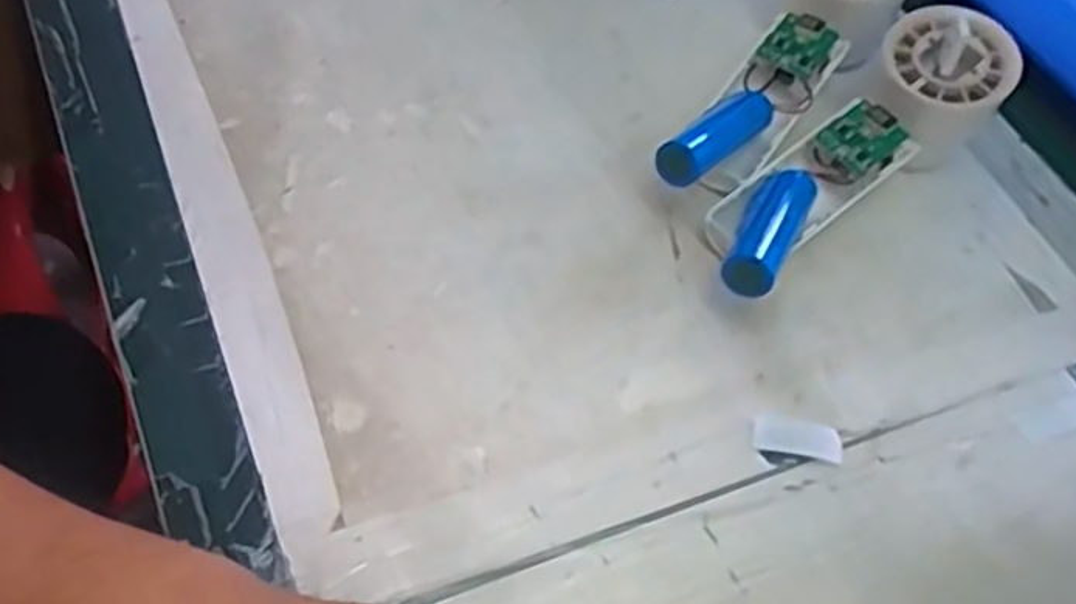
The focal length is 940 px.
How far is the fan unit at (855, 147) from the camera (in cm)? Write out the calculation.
Edge pixels: (995, 20), (726, 288)
Actual size ≈ 16.8 cm
Size in the image = √((995 - 726)² + (288 - 20)²) = 380 px
Distance = focal length × actual size / size in the image = 940 × 16.8 / 380 = 41.6 cm
